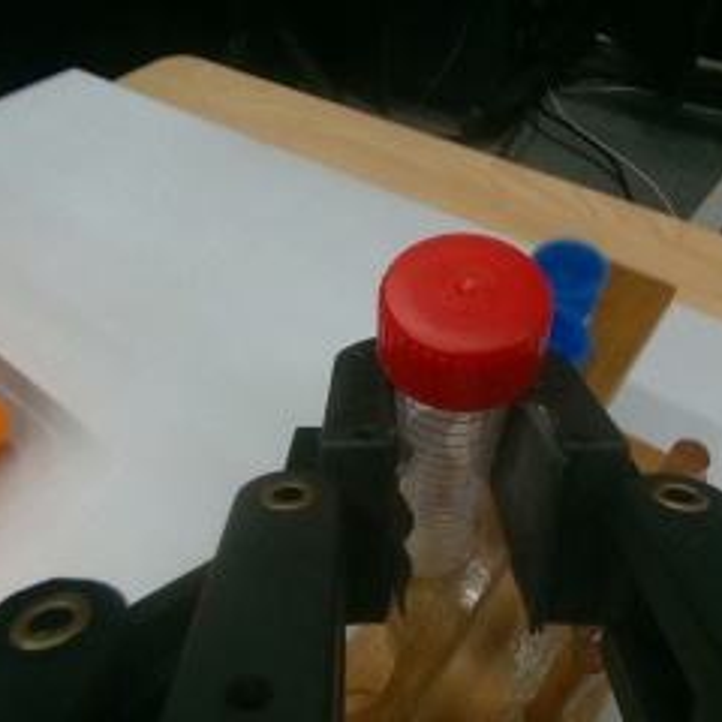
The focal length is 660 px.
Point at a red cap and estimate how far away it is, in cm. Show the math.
Position in the image: (464, 296)
Endpoints: (459, 411), (470, 236)
Size in pixels = √((470 − 459)² + (411 − 236)²) = 175 px
Actual size ≈ 2.1 cm
Distance from the camera = focal length × actual size ÷ size in pixels = 660 × 2.1 ÷ 175 = 7.9 cm
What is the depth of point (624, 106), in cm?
173.5
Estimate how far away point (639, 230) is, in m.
0.38
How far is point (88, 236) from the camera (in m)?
0.35
